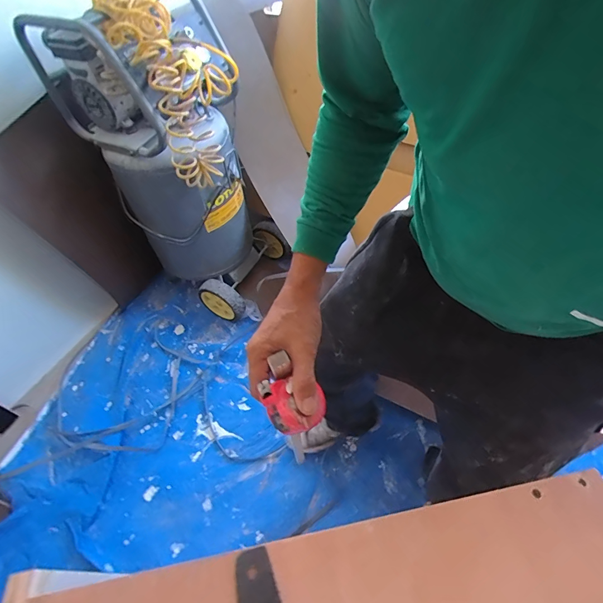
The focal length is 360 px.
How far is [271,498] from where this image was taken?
108.1 centimetres

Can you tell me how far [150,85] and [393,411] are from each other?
1154mm

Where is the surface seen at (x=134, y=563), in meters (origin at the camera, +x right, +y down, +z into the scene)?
(-0.442, 0.693, 1.008)

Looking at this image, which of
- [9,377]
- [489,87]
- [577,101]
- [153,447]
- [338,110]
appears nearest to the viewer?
[577,101]

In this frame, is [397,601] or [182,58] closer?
[397,601]

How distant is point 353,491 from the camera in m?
1.08

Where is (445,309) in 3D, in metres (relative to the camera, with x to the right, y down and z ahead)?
(0.221, 0.012, 0.552)

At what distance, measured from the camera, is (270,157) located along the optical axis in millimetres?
1385

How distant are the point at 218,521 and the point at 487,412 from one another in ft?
2.79

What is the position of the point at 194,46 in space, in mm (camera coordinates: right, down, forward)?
(-266, -637, 876)

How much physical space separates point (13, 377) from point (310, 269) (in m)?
1.52

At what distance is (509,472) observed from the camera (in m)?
0.59

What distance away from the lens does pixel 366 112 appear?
380 mm

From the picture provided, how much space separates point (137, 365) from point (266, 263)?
2.094ft

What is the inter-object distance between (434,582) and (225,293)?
1.15m

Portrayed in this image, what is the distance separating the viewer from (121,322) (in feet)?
4.81

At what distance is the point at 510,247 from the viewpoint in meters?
0.29

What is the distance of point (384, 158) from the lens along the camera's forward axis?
1.409 feet

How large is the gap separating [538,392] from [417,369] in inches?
6.59

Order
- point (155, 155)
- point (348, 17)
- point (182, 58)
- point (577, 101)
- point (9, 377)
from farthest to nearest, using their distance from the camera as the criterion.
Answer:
point (9, 377)
point (155, 155)
point (182, 58)
point (348, 17)
point (577, 101)

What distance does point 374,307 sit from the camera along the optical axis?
59.2 cm

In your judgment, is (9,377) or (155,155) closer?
(155,155)

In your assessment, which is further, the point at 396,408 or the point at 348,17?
the point at 396,408
